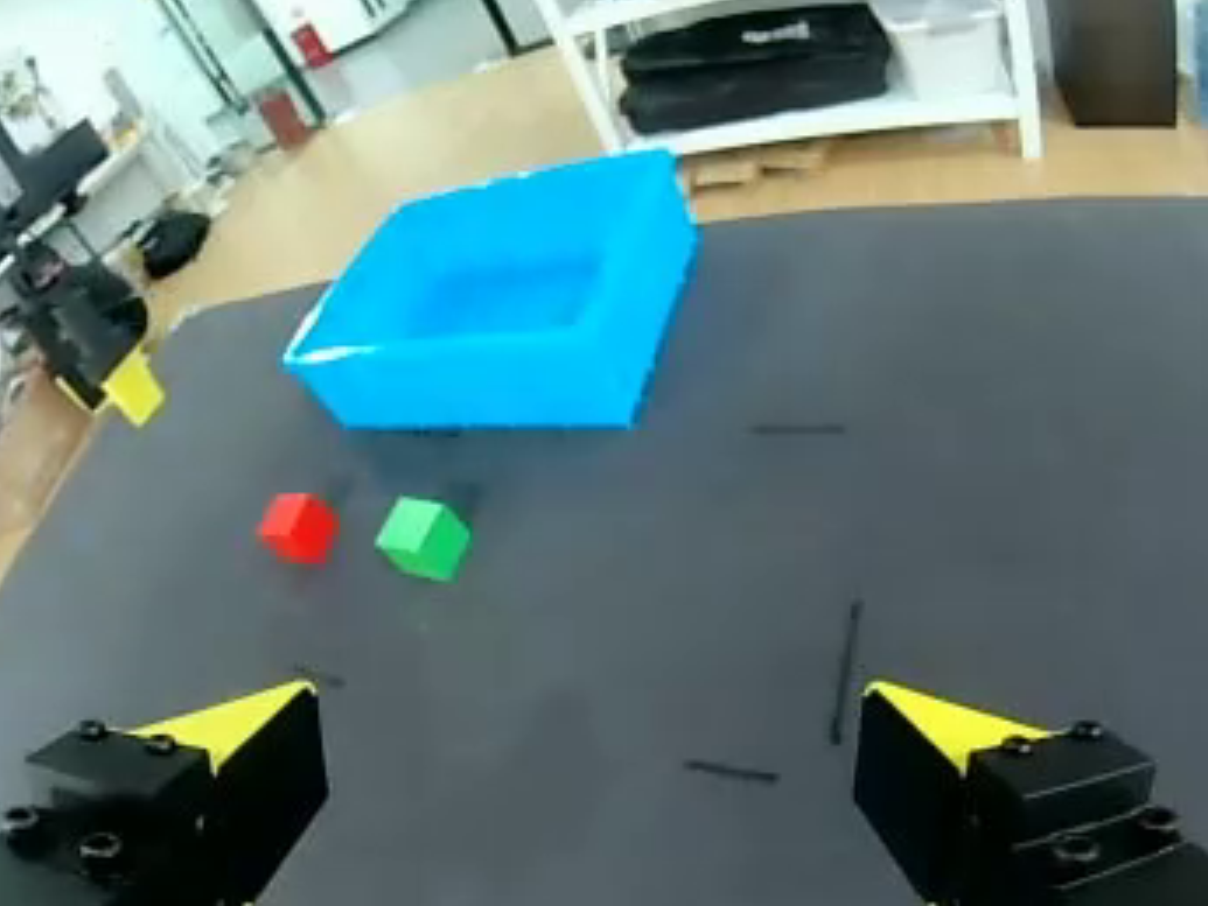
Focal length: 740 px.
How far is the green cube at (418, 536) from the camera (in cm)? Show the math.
True span ≈ 4.5 cm
Edge pixels: (386, 520), (464, 559)
Span in the image = √((464 - 386)² + (559 - 520)²) = 87 px
Depth = focal length × true span / span in the image = 740 × 4.5 / 87 = 38.3 cm
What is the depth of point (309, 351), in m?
0.449
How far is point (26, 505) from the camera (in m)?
2.308
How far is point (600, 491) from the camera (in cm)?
37.1
